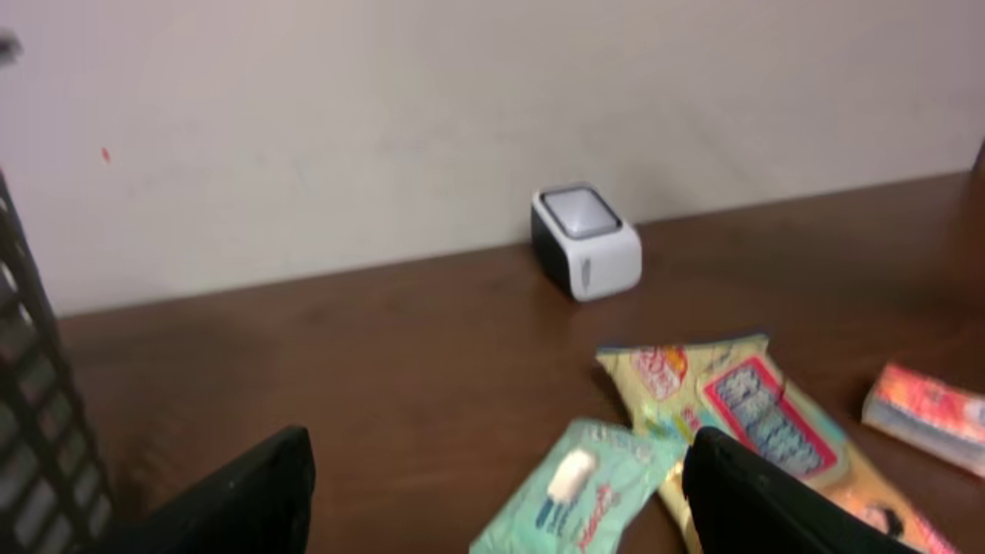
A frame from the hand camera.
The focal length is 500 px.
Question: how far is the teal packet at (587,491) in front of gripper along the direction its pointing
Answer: 13.3 cm

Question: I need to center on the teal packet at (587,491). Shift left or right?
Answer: right

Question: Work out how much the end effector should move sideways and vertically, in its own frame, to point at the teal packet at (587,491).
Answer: right 5.3 cm, down 16.5 cm

